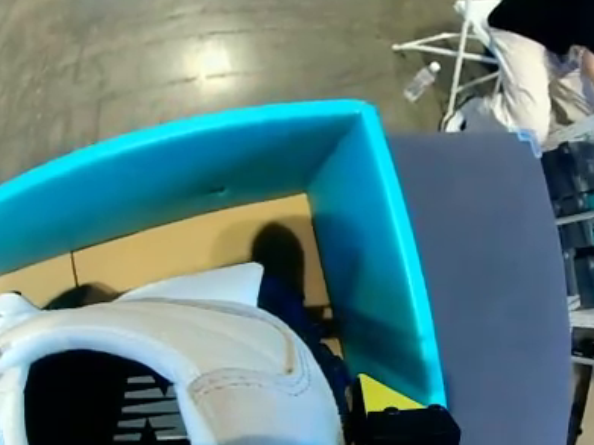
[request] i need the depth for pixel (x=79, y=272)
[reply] 22.6 cm
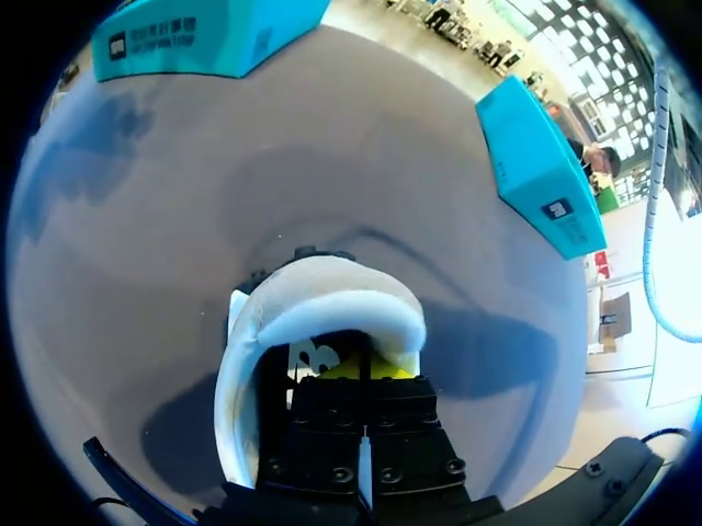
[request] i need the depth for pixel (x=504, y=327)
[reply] 25.6 cm
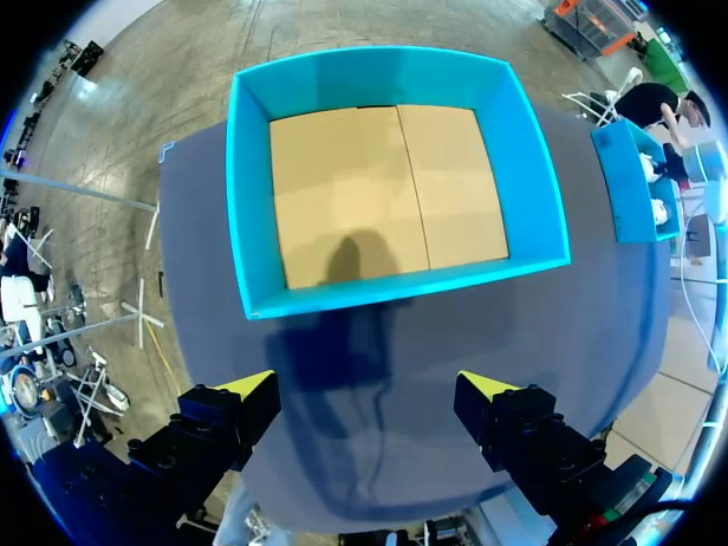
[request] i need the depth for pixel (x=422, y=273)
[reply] 32.0 cm
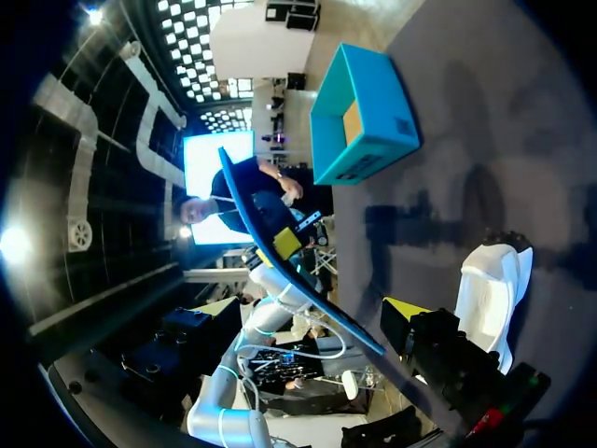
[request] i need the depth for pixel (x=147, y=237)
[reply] 401.6 cm
